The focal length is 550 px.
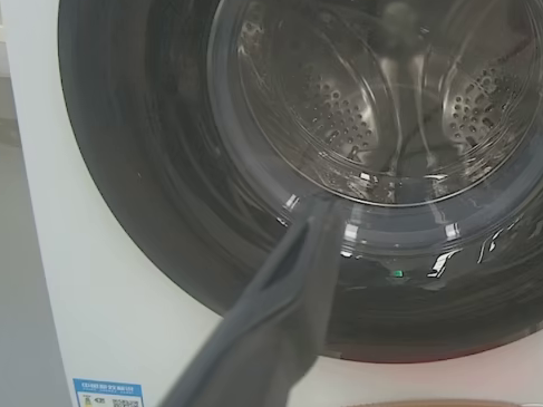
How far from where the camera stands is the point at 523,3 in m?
0.358

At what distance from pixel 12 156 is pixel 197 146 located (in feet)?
3.152

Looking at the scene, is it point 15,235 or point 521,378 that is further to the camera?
point 15,235

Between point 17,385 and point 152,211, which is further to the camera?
point 17,385

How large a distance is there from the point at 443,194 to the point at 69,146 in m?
0.310

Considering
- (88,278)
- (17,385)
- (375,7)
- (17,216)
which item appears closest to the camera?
(375,7)

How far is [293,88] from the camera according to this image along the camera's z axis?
478mm

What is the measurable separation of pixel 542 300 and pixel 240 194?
267mm

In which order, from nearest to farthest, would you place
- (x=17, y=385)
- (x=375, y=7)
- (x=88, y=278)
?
(x=375, y=7) < (x=88, y=278) < (x=17, y=385)

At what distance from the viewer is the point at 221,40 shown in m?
0.439

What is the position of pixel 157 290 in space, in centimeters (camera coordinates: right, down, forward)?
(-9.5, 7.5, 55.4)

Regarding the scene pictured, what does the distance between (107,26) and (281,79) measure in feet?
0.448

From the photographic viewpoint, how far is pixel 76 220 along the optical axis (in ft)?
1.745

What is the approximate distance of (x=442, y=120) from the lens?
0.452 metres

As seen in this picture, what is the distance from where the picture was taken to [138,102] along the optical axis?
0.437 m

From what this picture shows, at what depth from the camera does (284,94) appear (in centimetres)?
48.3

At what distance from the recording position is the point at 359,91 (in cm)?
46.4

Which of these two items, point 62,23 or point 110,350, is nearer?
point 62,23

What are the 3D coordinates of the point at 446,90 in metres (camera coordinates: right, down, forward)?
(0.142, -0.092, 0.435)

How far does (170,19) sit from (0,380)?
23.00 inches

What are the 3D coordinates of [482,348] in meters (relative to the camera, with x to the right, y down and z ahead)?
(0.180, 0.130, 0.467)

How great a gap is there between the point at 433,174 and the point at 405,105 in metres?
0.071

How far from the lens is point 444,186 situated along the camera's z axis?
1.584 ft
